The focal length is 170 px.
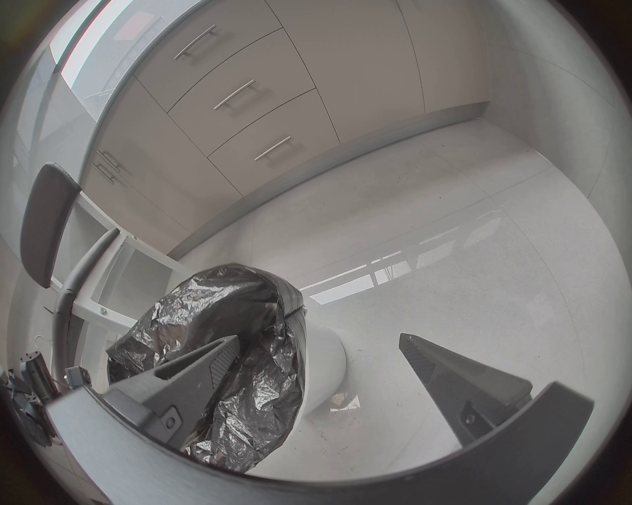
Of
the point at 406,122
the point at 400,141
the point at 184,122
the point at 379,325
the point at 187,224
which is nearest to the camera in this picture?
the point at 379,325

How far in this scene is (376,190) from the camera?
0.534 metres

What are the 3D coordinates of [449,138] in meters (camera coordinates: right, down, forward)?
(0.557, -0.483, 0.519)

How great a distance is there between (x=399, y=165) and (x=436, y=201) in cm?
22.3

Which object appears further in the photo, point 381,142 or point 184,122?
point 381,142

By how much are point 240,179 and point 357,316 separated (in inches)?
25.47

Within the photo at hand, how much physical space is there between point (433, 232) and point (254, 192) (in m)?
0.701

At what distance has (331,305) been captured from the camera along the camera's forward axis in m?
0.405

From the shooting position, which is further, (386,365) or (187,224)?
(187,224)

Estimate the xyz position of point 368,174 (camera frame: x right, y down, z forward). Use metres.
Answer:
(0.196, -0.295, 0.593)

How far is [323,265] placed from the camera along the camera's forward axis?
0.477 m

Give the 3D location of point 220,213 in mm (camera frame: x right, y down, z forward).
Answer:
(-469, -191, 752)

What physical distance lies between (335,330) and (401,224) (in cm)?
32.3

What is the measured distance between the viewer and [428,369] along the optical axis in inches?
2.43

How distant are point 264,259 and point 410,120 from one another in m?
0.789

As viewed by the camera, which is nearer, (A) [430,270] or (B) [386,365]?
(B) [386,365]

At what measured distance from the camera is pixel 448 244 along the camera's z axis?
349 mm

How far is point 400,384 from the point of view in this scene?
25.5cm

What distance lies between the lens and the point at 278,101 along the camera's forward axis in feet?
1.386

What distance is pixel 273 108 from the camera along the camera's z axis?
43.9 cm

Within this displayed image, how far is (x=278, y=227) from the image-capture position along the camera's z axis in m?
0.653

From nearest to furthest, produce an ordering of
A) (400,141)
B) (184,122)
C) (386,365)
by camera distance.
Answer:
(386,365)
(184,122)
(400,141)

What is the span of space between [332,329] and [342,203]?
0.403 m
